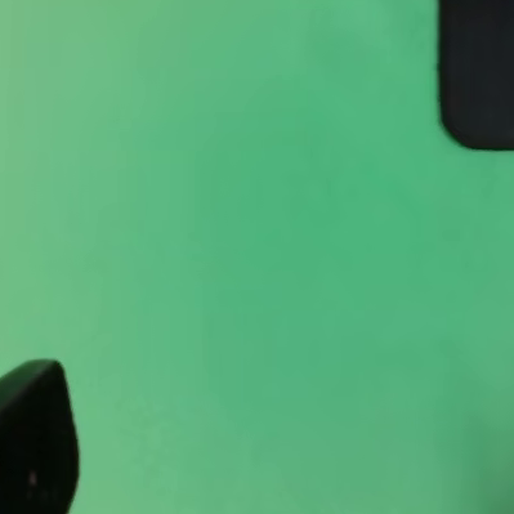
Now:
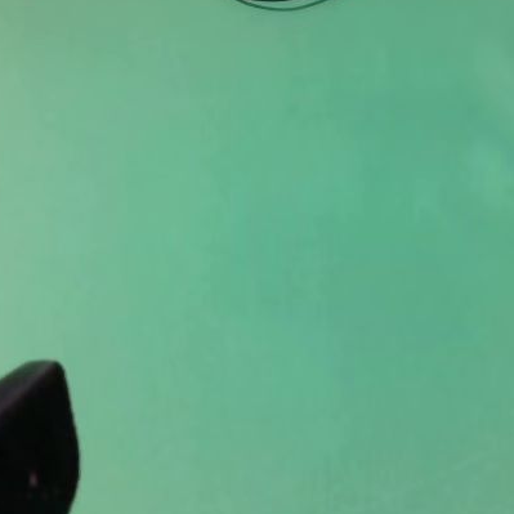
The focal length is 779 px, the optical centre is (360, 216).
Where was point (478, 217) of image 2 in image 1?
[354, 68]
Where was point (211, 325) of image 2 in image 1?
[87, 257]
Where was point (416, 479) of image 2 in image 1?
[337, 372]
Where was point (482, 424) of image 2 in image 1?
[393, 301]
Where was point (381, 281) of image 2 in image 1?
[262, 168]
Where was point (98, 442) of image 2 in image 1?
hidden
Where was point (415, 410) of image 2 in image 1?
[324, 302]
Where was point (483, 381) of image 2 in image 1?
[388, 257]
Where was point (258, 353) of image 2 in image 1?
[146, 278]
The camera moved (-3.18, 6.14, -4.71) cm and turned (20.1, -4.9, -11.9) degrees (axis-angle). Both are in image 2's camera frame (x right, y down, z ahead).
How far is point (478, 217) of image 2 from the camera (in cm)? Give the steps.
In image 1: (354, 68)
Lens distortion: small
With the camera's turn undone = (354, 68) rotated by (-20.1, 4.9, 11.9) degrees = (423, 351)
Shift in y = 351 - 217 = 134 px
Pixels from centre = 351 - 216 = 135 px
Depth = (focal length × move down - pixels from centre × move ahead) / shift = (779 × 6.14 - 135 × (-4.71)) / 134 = (4783.06 - (-635.85)) / 134 = 5418.91 / 134 = 40.4 cm
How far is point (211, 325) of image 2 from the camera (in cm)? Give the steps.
In image 1: (87, 257)
Lens distortion: small
With the camera's turn undone = (87, 257) rotated by (-20.1, 4.9, 11.9) degrees = (112, 486)
Shift in y = 486 - 325 = 161 px
Pixels from centre = 486 - 216 = 270 px
Depth = (focal length × move down - pixels from centre × move ahead) / shift = (779 × 6.14 - 270 × (-4.71)) / 161 = (4783.06 - (-1271.7)) / 161 = 6054.76 / 161 = 37.6 cm
